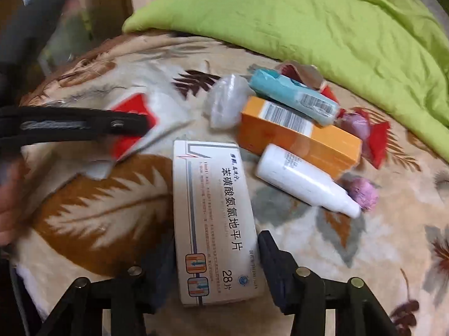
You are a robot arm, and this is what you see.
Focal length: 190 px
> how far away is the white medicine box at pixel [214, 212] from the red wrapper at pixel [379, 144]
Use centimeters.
16.8
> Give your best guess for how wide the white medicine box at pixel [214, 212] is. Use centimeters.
5.0
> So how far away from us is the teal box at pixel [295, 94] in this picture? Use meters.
0.123
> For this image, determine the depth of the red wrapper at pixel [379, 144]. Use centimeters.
13.2
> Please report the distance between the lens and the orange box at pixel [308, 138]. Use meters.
0.127
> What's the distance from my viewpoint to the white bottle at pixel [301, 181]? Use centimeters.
13.1
